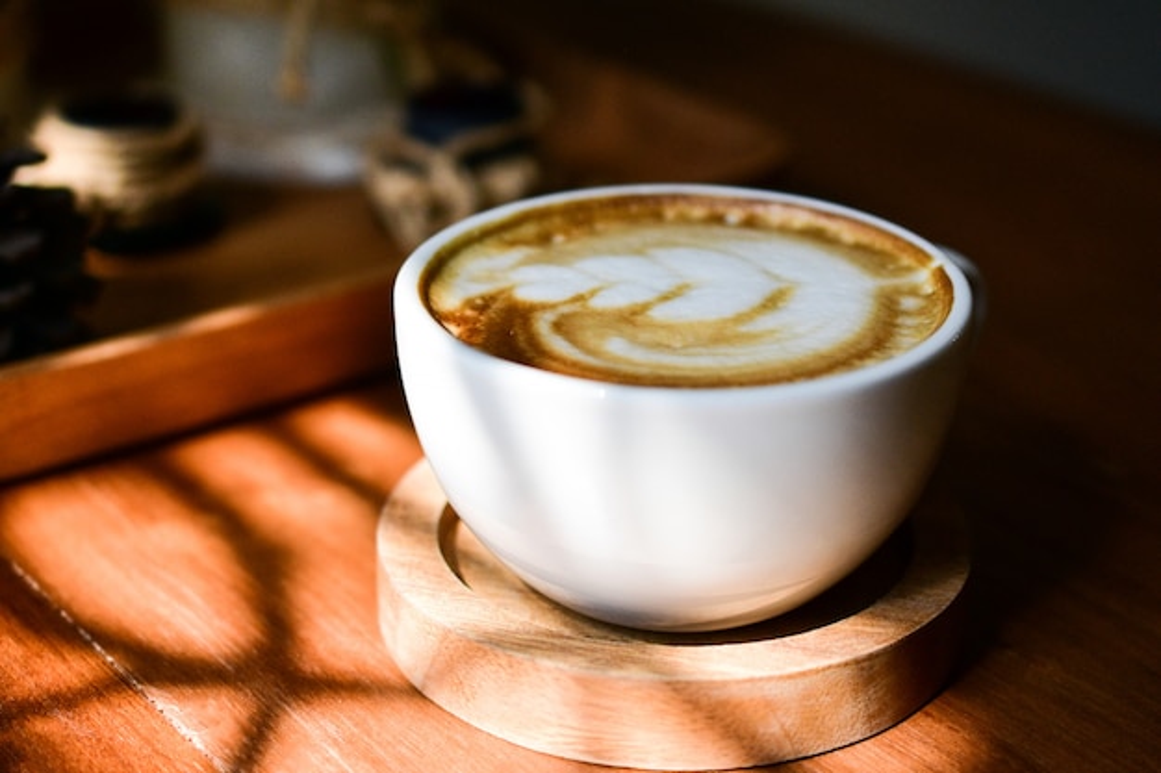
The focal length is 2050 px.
Operator: How far is the white ceramic cup near (677, 458) from me, looking through this camera? Measure in centimeters.
Robot: about 34.3 centimeters
Operator: Estimate the white ceramic cup near (677, 458)'s real width, not how big it looks in the image. Measure in centimeters.
Robot: about 8.6 centimeters
Operator: Find the true width of the coffee cup near (683, 390). Measure in centimeters.
Robot: about 9.8 centimeters
Operator: Looking at this photo, what's the depth of the coffee cup near (683, 390)? Measure in centimeters.
Robot: about 34.2 centimeters
